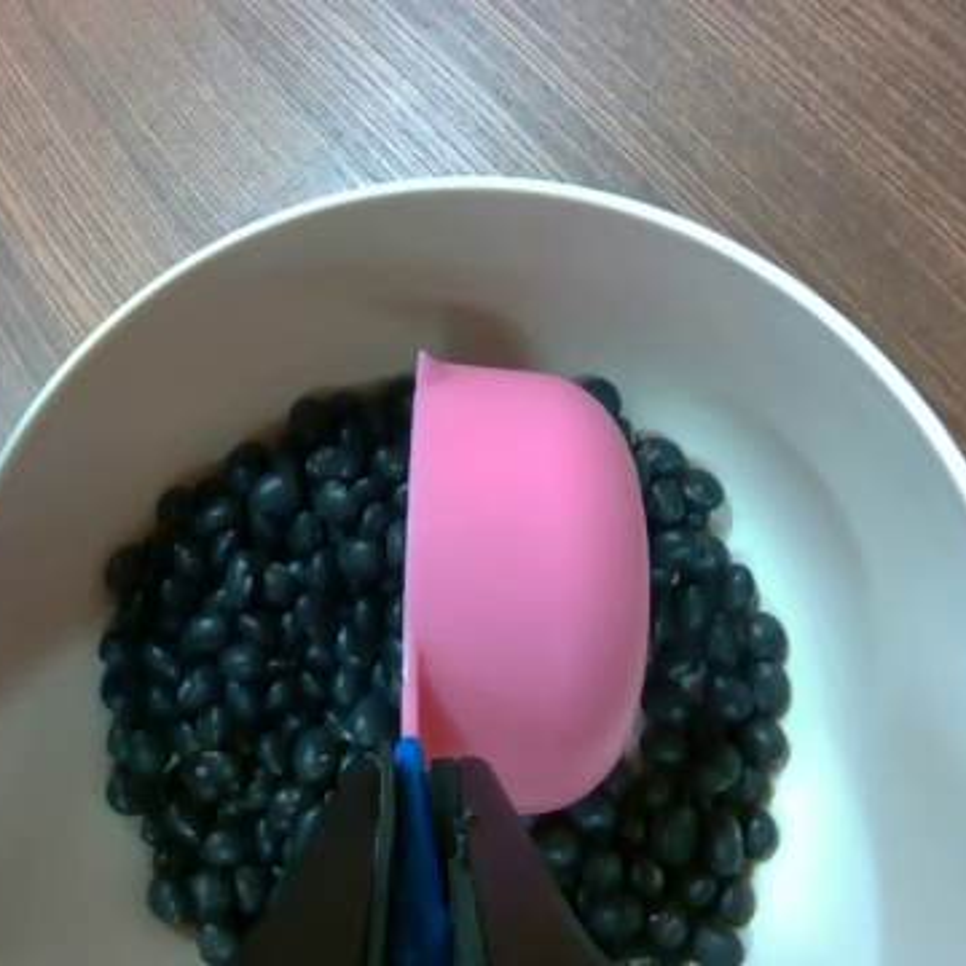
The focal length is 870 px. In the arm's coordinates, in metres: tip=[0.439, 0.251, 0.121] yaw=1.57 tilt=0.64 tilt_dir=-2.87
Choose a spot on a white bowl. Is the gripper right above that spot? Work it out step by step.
White bowl: at (892, 591)
Spot straight below the gripper: (421, 800)
Offset right in the picture ≈ 0.065 m
Offset up in the picture ≈ 0.025 m
Picture right, in the arm's axes = (cos(yaw), sin(yaw)) = (cos(1.57), sin(1.57)) = (0.001, 1.000)
Picture up, in the arm's axes = (-sin(yaw), cos(yaw)) = (-1.000, 0.001)
Move = offset right · picture right + offset up · picture up = 0.065 · (0.001, 1.000) + 0.025 · (-1.000, 0.001) = (-0.025, 0.065) m
Goal = tip + move = (0.439, 0.251) + (-0.025, 0.065) = (0.414, 0.316) m
Distance to move = √((-0.025)² + 0.065²) = 0.070 m
Lined up (within 0.02 m)? 0.070 ≥ 0.02, so no
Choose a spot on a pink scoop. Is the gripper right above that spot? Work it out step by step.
Pink scoop: at (519, 591)
Spot straight below the gripper: (421, 800)
Offset right in the picture ≈ 0.008 m
Offset up in the picture ≈ 0.024 m
Picture right, in the arm's axes = (cos(yaw), sin(yaw)) = (cos(1.57), sin(1.57)) = (0.001, 1.000)
Picture up, in the arm's axes = (-sin(yaw), cos(yaw)) = (-1.000, 0.001)
Move = offset right · picture right + offset up · picture up = 0.008 · (0.001, 1.000) + 0.024 · (-1.000, 0.001) = (-0.024, 0.008) m
Goal = tip + move = (0.439, 0.251) + (-0.024, 0.008) = (0.415, 0.259) m
Distance to move = √((-0.024)² + 0.008²) = 0.025 m
Lined up (within 0.02 m)? 0.025 ≥ 0.02, so no
